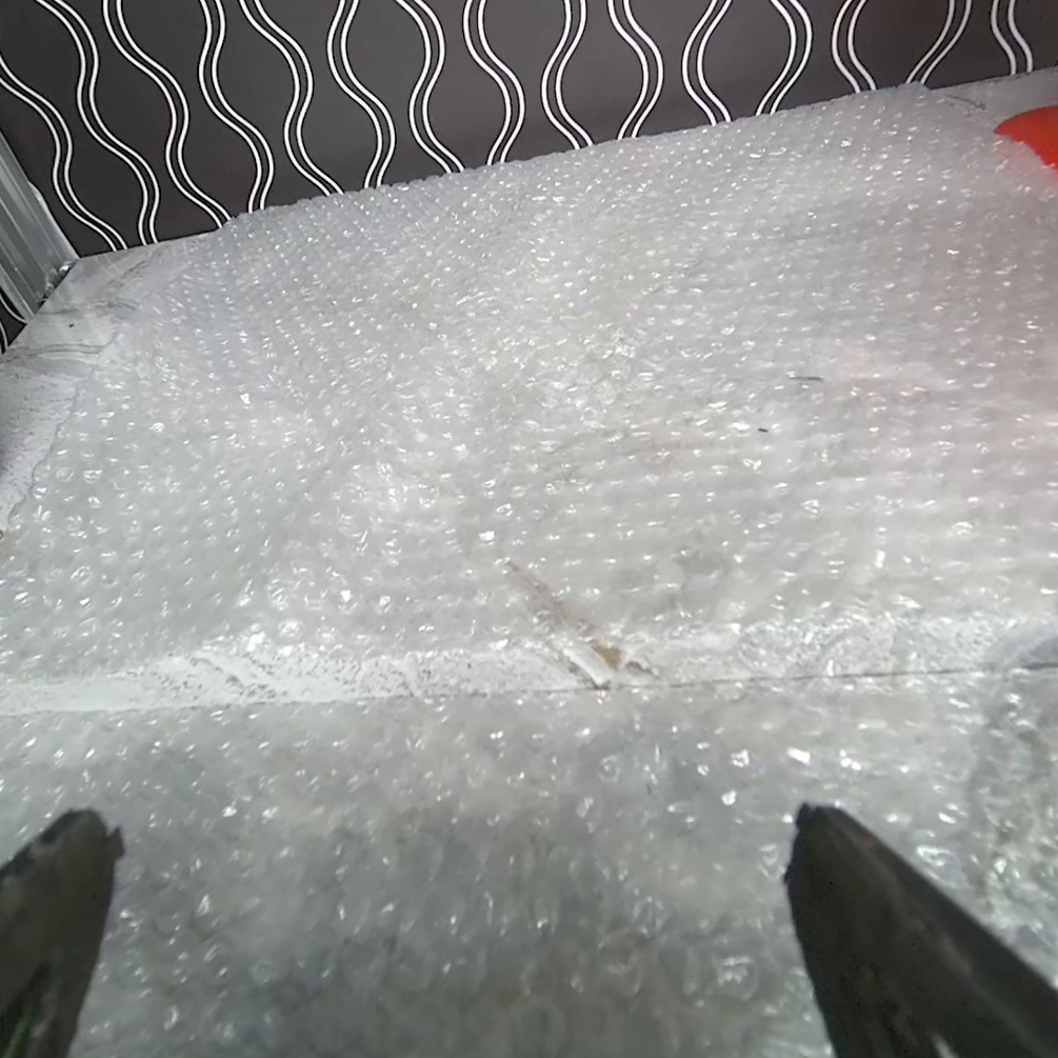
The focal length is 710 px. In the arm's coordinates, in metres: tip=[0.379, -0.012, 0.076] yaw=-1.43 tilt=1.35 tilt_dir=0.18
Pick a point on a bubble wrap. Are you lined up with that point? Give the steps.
Bubble wrap: at (450, 907)
Going straight down, the gripper lands at: (527, 1018)
Gap right in the image ≈ -0.015 m
Gap up in the image ≈ 0.019 m
Image right, in the arm's axes = (cos(yaw), sin(yaw)) = (cos(-1.43), sin(-1.43)) = (0.140, -0.990)
Image up, in the arm's axes = (-sin(yaw), cos(yaw)) = (0.990, 0.140)
Move = gap right × image right + gap up × image up = -0.015 × (0.140, -0.990) + 0.019 × (0.990, 0.140) = (0.017, 0.018) m
New position = tip + move = (0.379, -0.012) + (0.017, 0.018) = (0.396, 0.006) m
Length of the move = √(0.017² + 0.018²) = 0.025 m
Lined up (within 0.02 m)? 0.025 ≥ 0.02, so no
